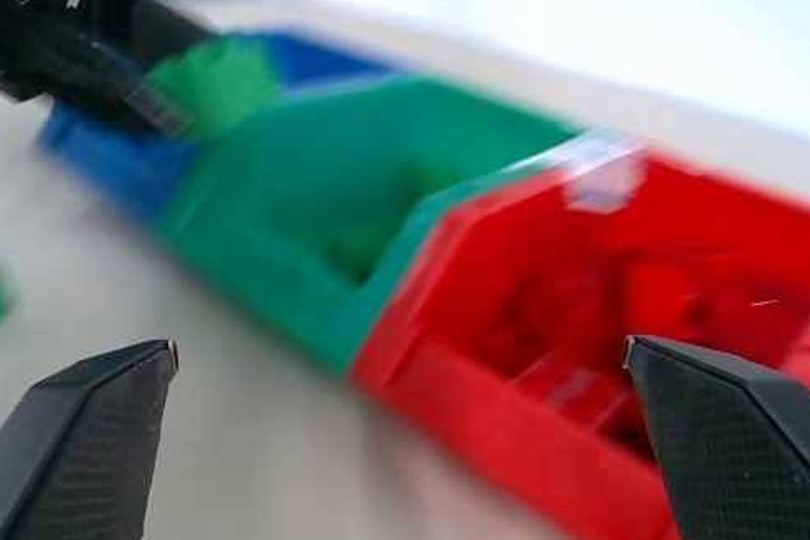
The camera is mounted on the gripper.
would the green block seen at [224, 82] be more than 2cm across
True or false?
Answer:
true
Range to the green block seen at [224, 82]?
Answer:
23.5cm
